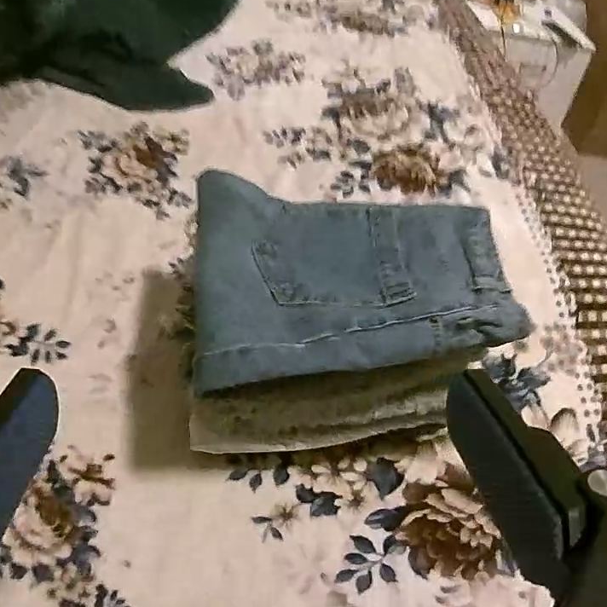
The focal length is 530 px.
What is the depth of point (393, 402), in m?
0.479
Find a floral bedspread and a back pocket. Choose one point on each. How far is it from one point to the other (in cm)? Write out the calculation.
Floral bedspread: at (166, 598), depth ≈ 45.7 cm
Back pocket: at (318, 251), depth ≈ 50.2 cm
Offset across the image ≈ 40.0 cm
Depth offset = 50.2 − 45.7 = 4.5 cm
Distance = √(offset across the image² + depth offset²) = √(40.0² + 4.5²) = 40.3 cm
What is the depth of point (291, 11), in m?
1.348
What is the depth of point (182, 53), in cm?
115.1
